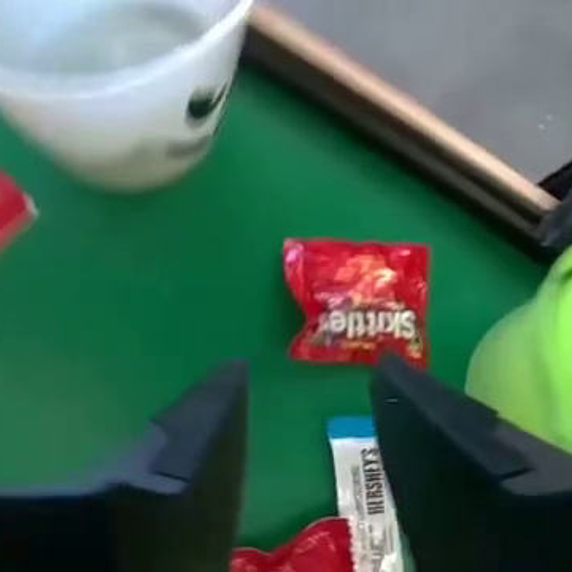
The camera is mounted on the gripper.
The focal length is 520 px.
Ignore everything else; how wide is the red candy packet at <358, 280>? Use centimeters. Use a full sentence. The physical width of the red candy packet at <358, 280> comes out to 7.2 centimeters.
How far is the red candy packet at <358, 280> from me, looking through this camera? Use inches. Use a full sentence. The red candy packet at <358, 280> lies at roughly 10.8 inches from the camera.
